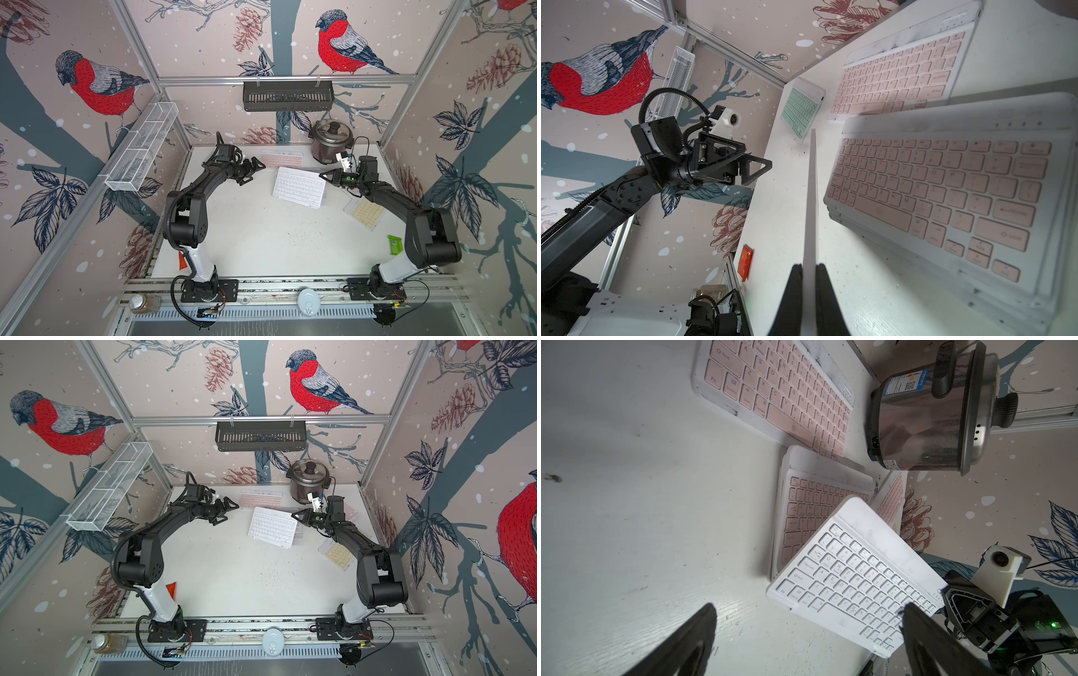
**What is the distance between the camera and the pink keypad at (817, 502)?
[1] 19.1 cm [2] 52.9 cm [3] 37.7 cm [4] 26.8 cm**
4

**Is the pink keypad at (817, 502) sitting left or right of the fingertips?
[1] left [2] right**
2

